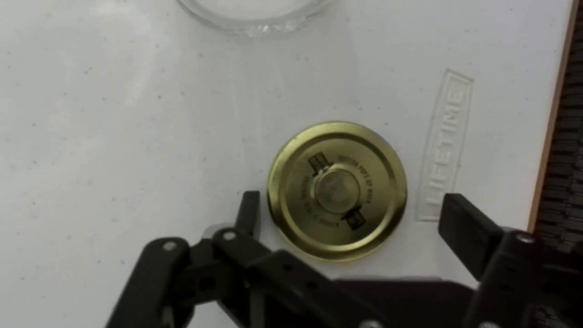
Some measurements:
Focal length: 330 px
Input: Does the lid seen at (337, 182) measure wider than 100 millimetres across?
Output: no
